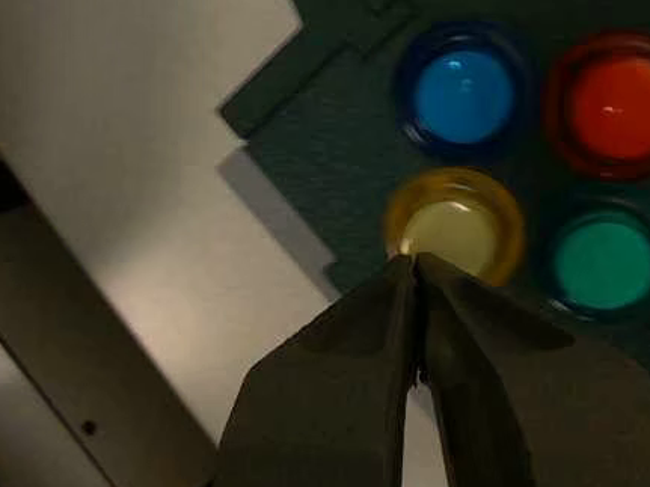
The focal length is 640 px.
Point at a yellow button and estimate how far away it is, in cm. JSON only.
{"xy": [456, 222], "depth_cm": 14.5}
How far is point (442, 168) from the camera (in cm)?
15.0
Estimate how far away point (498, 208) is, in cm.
14.6
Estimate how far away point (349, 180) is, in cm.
15.6
